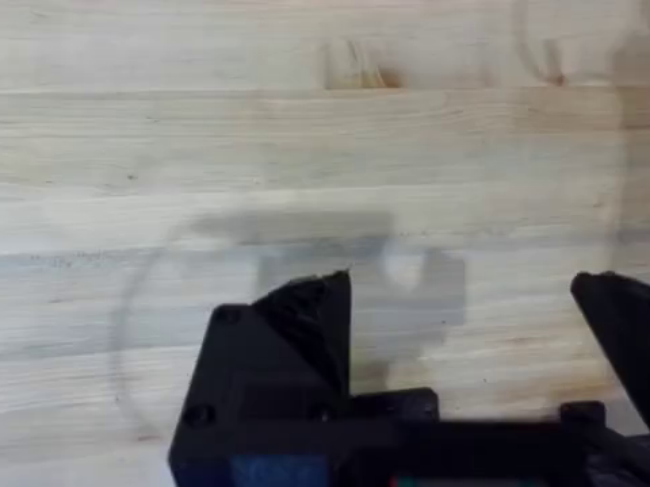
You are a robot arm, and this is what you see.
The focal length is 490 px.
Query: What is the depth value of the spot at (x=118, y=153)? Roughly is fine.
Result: Approximately 18 inches
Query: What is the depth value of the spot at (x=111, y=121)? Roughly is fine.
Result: Approximately 18 inches
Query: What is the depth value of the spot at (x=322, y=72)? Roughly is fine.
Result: Approximately 18 inches
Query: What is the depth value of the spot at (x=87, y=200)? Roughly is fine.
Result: Approximately 17 inches
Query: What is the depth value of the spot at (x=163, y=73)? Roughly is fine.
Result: Approximately 18 inches
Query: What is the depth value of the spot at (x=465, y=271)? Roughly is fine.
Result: Approximately 19 inches
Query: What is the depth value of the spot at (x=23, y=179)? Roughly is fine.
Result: Approximately 17 inches
